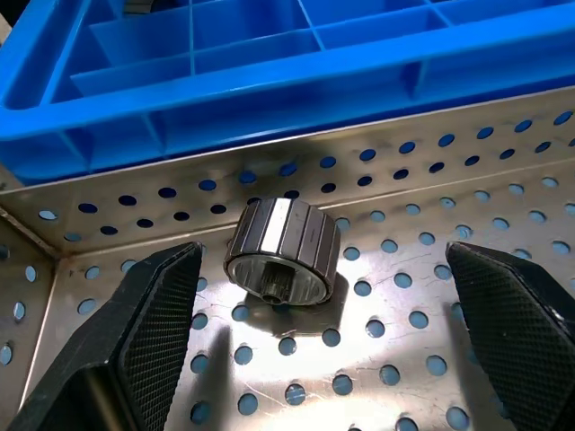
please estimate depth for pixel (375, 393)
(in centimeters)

10 centimeters

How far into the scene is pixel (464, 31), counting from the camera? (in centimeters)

11 centimeters

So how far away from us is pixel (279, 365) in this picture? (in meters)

0.11 meters

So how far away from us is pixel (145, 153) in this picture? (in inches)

4 inches

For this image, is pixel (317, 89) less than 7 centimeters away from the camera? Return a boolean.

false

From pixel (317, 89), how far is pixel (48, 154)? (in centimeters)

9 centimeters

